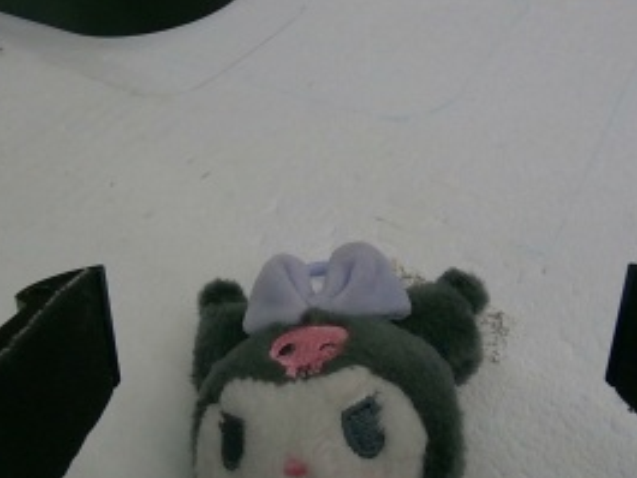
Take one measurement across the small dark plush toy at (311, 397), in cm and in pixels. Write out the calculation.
Physical size: about 5.8 cm
Endpoints: (198, 397), (455, 397)
Apparent size = 455 - 198 = 257 px
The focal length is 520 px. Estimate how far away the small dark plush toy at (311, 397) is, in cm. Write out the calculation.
Distance from the camera = focal length * physical size / apparent size = 520 * 5.8 / 257 = 11.7 cm
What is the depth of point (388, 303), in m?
0.14
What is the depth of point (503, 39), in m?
0.30
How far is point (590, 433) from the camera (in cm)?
15.0
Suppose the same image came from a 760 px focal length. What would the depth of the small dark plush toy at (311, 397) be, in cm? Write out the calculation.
Distance from the camera = focal length * physical size / apparent size = 760 * 5.8 / 257 = 17.2 cm
